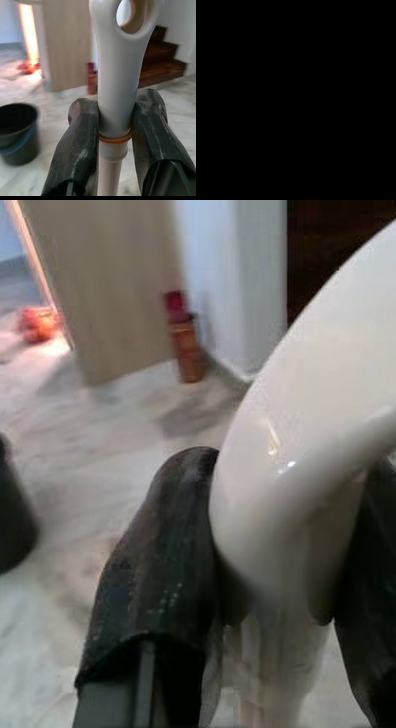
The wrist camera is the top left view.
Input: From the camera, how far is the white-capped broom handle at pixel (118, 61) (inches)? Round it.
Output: Roughly 3 in
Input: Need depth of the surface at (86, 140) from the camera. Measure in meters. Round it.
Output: Roughly 0.06 m
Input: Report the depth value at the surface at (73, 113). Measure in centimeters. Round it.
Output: Roughly 8 cm
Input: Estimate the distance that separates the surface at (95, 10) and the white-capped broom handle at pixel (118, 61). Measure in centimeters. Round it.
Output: Roughly 2 cm
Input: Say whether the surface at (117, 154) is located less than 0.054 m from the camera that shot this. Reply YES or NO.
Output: NO
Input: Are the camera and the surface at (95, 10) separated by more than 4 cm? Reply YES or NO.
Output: YES
